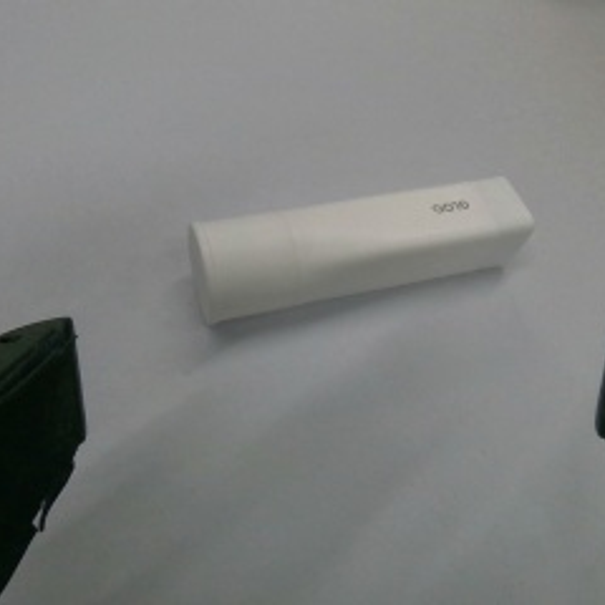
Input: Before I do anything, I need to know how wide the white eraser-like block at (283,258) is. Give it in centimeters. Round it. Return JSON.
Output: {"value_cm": 2}
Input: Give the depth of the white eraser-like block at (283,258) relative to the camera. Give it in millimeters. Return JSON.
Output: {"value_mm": 130}
